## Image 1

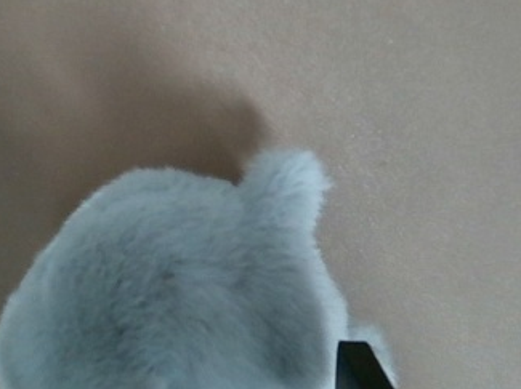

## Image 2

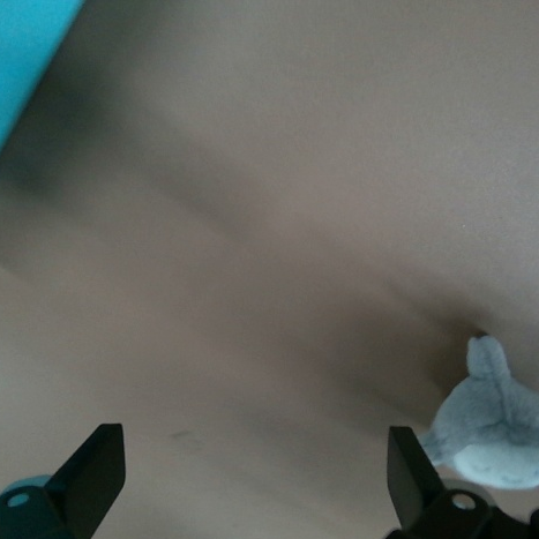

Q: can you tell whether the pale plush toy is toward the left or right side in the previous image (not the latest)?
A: left
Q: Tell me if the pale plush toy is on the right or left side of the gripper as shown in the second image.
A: right
